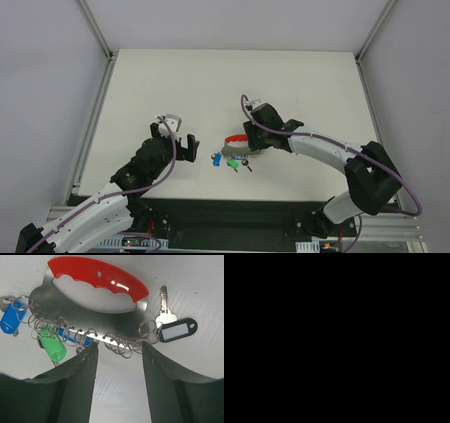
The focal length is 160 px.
Tell me how much farther the gripper must advance to line up with the bare silver key @ 166,308. Tell me briefly.
Estimated 5.2 cm.
lateral delta fingertips to the blue tag @ 10,320
Tell me briefly.
That's 13.9 cm left.
Say whether the arm needs to shift left or right to align with the bare silver key @ 166,308. Tell me briefly.
Should be right.
What's the approach-axis offset to the green tag @ 54,347 from the fingertips? Tell me briefly.
Around 2.9 cm to go.
Which of the grey metal plate @ 113,323 and the red handle @ 98,273 sits nearer to my fingertips? Tell me briefly.
The grey metal plate is nearer.
